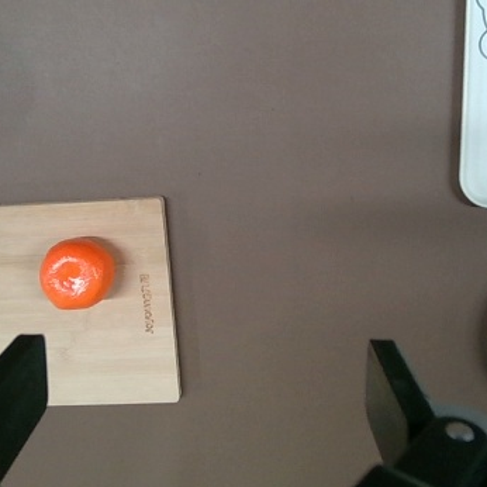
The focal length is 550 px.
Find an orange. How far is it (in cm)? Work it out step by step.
Location: (76, 266)
Edge pixels: (40, 273), (114, 273)
Size in pixels = 114 - 40 = 74 px
True size ≈ 7.4 cm
Distance = focal length * true size / size in pixels = 550 * 7.4 / 74 = 55.0 cm
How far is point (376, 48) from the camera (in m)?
0.57
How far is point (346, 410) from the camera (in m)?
0.63
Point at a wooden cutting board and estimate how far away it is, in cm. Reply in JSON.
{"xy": [111, 351], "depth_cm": 61.8}
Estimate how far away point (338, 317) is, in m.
0.62
